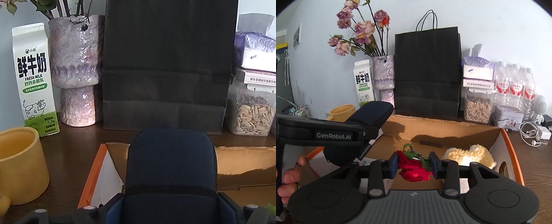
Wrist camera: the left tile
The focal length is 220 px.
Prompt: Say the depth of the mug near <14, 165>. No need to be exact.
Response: approx. 10 inches

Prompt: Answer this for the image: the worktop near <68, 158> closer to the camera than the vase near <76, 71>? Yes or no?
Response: yes

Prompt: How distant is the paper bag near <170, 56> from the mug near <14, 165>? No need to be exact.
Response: approx. 13 inches

